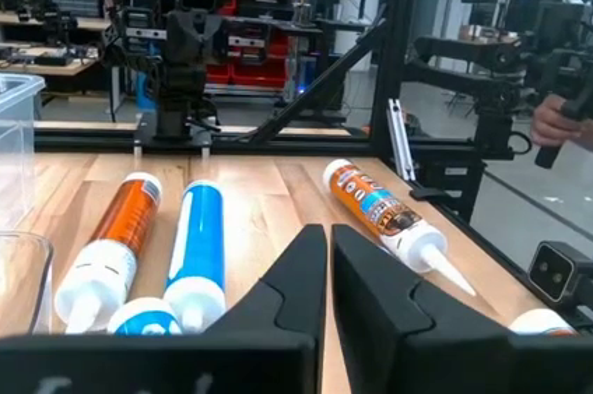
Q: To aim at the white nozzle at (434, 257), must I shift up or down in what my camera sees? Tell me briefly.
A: Down in the wrist-cam view.
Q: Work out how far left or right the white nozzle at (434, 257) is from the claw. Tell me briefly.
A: Something like 13 cm right.
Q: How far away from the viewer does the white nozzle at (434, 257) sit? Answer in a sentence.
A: It's 44 cm away.
